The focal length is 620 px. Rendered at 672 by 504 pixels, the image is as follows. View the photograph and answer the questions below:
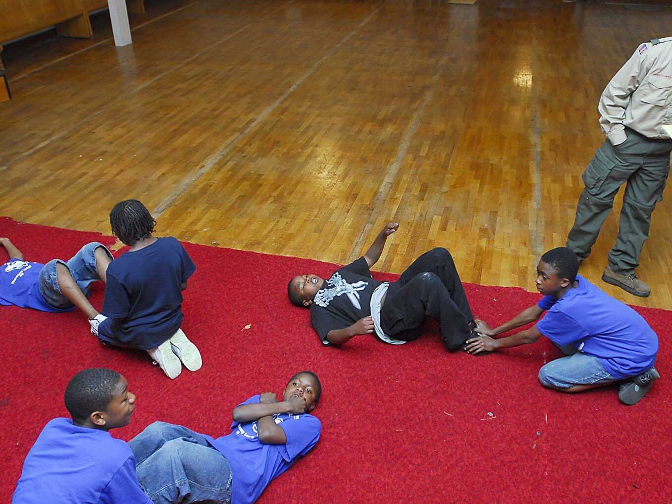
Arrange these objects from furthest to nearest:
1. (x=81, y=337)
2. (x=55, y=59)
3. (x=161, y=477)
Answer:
(x=55, y=59), (x=81, y=337), (x=161, y=477)

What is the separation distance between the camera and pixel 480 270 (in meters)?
3.76

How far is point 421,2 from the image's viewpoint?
11.0 metres

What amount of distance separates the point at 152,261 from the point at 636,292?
2655mm

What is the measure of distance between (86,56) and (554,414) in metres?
7.29

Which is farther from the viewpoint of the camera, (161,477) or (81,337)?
(81,337)

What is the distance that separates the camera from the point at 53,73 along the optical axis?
23.8 ft

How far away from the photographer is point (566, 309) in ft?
8.70

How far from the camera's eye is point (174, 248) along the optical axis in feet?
9.50

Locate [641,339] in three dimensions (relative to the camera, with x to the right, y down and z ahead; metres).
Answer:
(1.30, 0.37, 2.64)

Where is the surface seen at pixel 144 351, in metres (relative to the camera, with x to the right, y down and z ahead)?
(-0.95, 0.50, 3.13)

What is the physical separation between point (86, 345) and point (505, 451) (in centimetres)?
207

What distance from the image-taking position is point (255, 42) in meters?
8.54

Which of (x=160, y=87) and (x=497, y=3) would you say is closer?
(x=160, y=87)

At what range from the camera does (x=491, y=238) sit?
411 centimetres

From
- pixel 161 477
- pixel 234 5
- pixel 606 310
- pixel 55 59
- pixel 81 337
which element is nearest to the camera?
pixel 161 477

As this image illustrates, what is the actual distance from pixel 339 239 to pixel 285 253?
15.4 inches

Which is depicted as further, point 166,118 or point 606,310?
point 166,118

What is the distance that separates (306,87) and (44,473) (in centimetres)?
568

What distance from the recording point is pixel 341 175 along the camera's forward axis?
4.97 m

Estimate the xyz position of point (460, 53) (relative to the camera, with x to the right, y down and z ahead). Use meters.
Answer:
(1.63, -2.59, 8.13)

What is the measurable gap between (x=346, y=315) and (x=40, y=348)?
153 cm

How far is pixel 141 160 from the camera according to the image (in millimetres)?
5206
